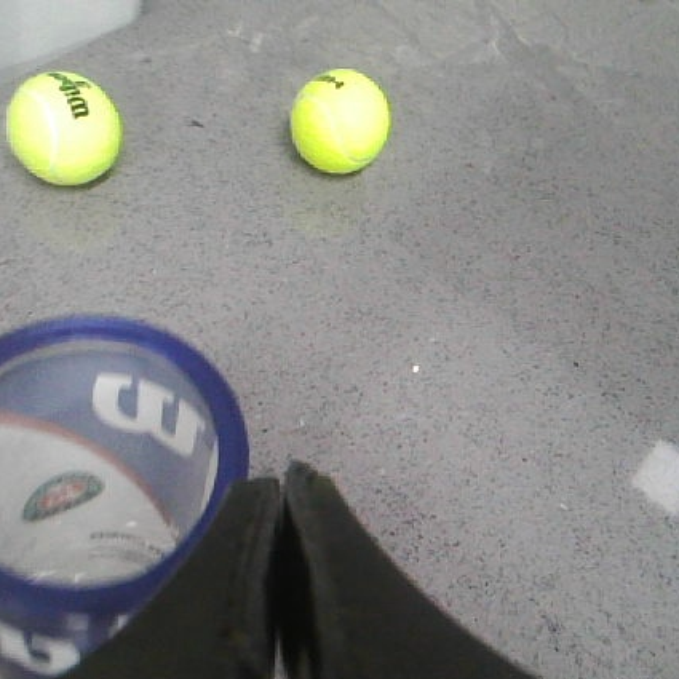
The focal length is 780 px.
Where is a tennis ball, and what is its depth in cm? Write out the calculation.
Position in the image: (64, 131)
Opposite edges: (7, 128), (120, 128)
Span in pixels = 120 − 7 = 113 px
Actual span ≈ 6.5 cm
Distance from the camera = focal length × actual span ÷ span in pixels = 780 × 6.5 ÷ 113 = 44.9 cm
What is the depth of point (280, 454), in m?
0.42
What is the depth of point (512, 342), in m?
0.49
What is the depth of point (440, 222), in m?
0.54
